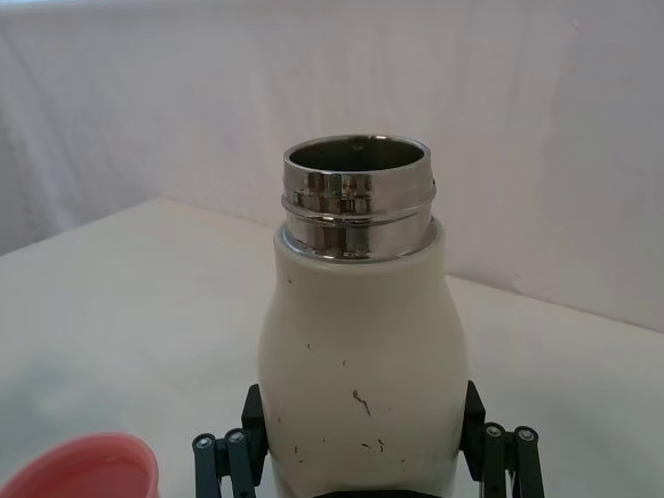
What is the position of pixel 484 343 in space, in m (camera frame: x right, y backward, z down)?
(0.134, -0.391, 0.083)

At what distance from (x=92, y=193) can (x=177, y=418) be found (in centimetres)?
65.6

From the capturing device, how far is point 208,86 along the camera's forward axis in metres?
0.56

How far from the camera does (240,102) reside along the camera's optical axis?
0.54 metres

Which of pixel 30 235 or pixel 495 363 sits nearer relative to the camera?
pixel 495 363

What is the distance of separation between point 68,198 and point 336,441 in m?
0.97

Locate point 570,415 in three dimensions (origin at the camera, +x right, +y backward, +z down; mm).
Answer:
(171, -315, 119)

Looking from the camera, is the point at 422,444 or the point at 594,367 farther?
the point at 594,367

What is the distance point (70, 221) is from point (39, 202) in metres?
0.08

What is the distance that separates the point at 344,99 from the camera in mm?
455

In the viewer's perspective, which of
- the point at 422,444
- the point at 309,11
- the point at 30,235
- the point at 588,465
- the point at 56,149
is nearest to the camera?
the point at 422,444

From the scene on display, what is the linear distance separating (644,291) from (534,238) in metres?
0.10

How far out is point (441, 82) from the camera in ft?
1.29

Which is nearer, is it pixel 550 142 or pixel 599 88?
pixel 599 88

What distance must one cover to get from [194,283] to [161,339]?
99mm

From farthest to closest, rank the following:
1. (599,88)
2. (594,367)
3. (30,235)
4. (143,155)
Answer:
(30,235) → (143,155) → (594,367) → (599,88)

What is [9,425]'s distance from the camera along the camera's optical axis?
0.34 metres

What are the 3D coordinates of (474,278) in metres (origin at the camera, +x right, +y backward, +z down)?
(0.148, -0.462, 0.030)

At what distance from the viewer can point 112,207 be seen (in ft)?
2.71

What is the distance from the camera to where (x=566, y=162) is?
361 millimetres

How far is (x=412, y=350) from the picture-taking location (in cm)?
12.7

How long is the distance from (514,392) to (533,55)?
26.0cm

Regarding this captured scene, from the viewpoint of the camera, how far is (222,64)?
20.85 inches
